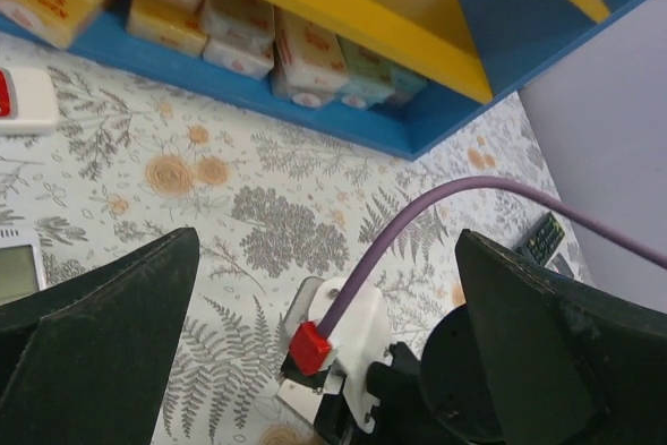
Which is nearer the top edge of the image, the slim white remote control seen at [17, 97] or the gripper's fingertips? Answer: The slim white remote control seen at [17, 97] is closer to the top edge than the gripper's fingertips.
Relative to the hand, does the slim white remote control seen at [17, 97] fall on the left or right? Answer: Looks like left.
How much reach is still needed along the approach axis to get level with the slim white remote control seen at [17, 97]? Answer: That'd be 6.7 in.
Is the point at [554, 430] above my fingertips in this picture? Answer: No.
